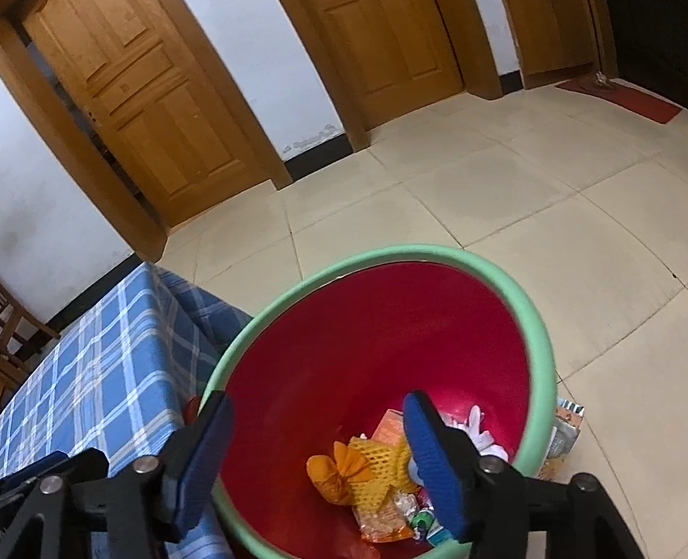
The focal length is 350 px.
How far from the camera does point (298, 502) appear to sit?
0.272 meters

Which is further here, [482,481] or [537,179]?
[537,179]

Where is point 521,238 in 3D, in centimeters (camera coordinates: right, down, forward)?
(53.4, -13.2, 94.7)

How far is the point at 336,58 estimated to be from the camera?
5.063 ft

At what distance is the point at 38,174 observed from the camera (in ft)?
4.154

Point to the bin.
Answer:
(350,345)

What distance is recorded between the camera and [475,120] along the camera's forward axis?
1577mm

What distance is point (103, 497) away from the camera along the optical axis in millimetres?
56

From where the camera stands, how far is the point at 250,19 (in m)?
1.200

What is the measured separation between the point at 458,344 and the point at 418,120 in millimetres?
1784

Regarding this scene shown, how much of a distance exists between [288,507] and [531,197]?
3.810 ft

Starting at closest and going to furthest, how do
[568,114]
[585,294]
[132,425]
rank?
[132,425] < [585,294] < [568,114]

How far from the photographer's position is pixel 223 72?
133.1cm

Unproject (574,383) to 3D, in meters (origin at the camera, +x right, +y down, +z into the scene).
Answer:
(0.503, 0.210, 0.606)

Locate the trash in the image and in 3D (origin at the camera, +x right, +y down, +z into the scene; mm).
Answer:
(372, 473), at (34, 201, 323)

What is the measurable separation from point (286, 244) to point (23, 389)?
1.102 m

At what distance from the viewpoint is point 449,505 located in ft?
0.224

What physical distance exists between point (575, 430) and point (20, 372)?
225.1 centimetres

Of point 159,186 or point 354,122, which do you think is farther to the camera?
point 159,186
